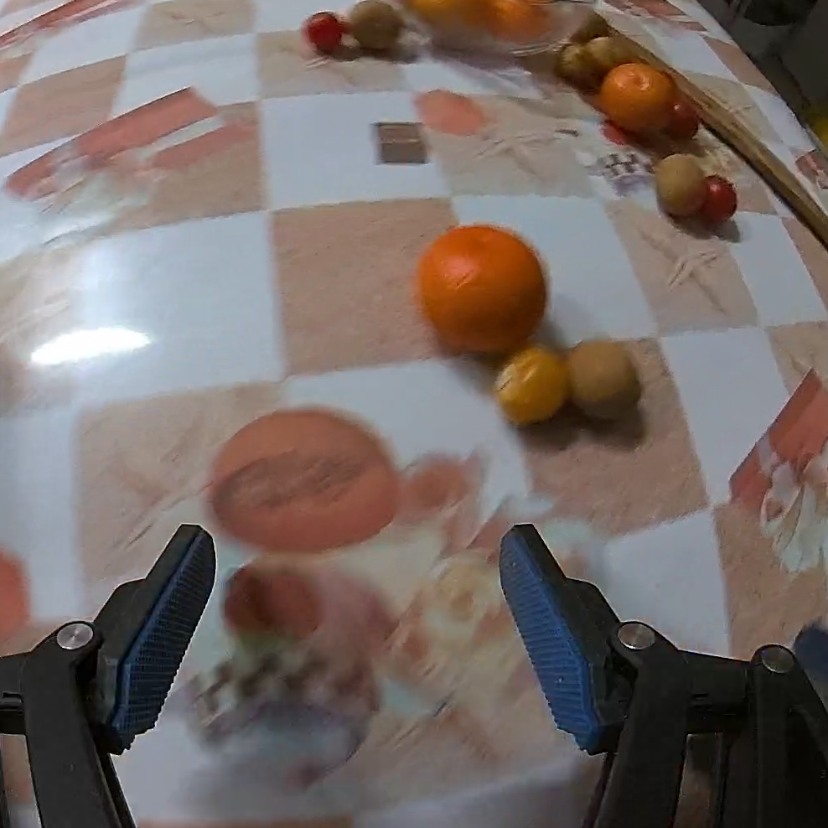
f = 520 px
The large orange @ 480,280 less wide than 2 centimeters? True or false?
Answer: false
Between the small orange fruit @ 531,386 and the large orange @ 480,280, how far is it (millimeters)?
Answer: Close to 33 millimeters.
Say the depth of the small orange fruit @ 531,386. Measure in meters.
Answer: The depth is 0.137 meters.
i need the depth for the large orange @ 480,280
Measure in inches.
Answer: Roughly 5.2 inches.
